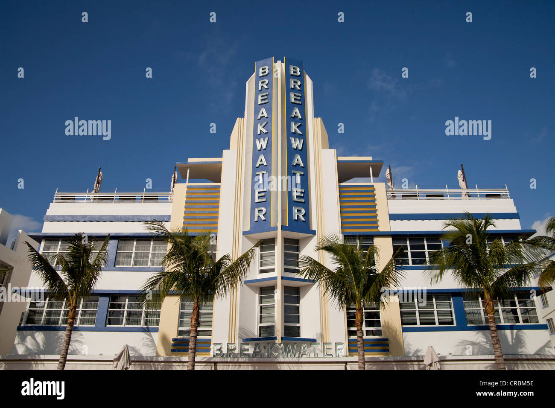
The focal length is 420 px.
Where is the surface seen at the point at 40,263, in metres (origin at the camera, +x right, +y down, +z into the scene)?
(-11.44, 2.86, 20.09)

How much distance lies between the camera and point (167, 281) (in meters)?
18.0

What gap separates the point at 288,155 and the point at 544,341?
63.5 feet

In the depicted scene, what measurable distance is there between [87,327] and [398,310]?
19.3 m

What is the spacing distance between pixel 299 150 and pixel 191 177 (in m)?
9.99

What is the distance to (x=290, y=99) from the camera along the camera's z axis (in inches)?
1194

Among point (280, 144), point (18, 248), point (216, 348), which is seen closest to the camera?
point (216, 348)

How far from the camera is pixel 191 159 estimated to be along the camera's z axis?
31234 millimetres

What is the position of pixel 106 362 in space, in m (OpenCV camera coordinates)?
(-9.27, 8.57, 22.53)

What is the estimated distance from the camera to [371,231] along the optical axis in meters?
27.6

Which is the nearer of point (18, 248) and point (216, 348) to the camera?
point (216, 348)

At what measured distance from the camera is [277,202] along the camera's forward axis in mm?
26453

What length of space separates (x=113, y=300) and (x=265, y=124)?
15547 mm

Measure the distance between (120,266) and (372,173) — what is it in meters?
19.6

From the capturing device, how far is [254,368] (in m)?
21.9

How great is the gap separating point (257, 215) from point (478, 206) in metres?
15.6

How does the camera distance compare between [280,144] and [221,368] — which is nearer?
[221,368]

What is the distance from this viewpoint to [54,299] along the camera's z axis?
84.5ft

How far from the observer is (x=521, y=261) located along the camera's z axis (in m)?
19.0

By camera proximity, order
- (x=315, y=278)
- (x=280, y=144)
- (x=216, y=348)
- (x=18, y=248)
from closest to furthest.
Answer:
(x=315, y=278) < (x=216, y=348) < (x=280, y=144) < (x=18, y=248)

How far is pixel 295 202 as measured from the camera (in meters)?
27.0

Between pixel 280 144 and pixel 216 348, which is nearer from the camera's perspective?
pixel 216 348

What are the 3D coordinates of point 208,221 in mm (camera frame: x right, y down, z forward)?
(-4635, 1199, 28125)
